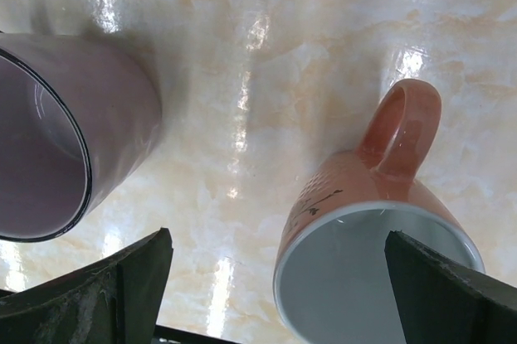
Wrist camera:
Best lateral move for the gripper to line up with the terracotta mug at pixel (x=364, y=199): right.
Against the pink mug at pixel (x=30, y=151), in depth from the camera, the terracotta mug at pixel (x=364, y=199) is closer.
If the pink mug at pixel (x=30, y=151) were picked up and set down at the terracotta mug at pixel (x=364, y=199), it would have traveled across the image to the right.
